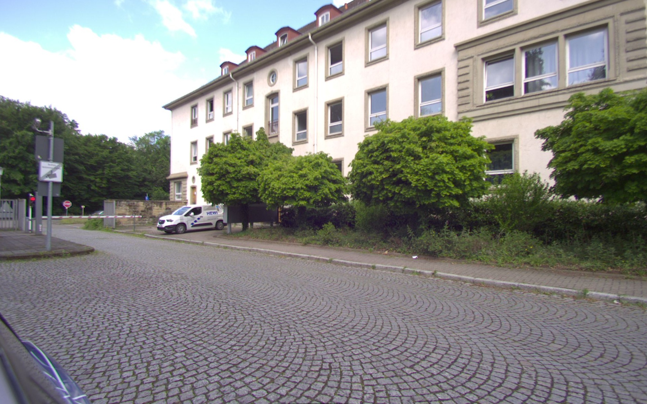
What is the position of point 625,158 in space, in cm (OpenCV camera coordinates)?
(652, -89, 713)

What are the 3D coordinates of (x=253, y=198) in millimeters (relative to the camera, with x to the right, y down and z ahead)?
(-3283, -123, 16970)

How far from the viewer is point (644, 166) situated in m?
6.78

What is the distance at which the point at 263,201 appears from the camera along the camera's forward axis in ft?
56.3

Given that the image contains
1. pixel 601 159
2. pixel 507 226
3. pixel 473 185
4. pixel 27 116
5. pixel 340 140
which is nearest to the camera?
pixel 601 159

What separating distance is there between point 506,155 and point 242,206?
13261mm

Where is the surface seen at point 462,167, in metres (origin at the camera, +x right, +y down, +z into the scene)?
(4.12, -0.94, 9.64)

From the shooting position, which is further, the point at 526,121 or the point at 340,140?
the point at 340,140

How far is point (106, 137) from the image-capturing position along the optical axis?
71876 mm

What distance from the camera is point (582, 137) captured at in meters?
7.70

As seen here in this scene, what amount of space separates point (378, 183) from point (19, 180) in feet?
209

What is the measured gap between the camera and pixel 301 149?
2183 cm

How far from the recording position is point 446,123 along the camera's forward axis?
10173mm

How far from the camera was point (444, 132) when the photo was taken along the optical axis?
10.2 meters

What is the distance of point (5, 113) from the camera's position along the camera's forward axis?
2074 inches

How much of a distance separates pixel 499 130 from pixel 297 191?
8.63m

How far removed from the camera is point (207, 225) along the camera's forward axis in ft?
72.9

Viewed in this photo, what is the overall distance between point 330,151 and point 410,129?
32.3ft

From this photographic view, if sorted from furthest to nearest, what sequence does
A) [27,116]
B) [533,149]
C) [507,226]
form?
[27,116] > [533,149] > [507,226]

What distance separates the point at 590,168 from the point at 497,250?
10.3 ft

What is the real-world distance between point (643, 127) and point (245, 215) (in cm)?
1640

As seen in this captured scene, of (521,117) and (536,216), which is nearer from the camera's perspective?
(536,216)
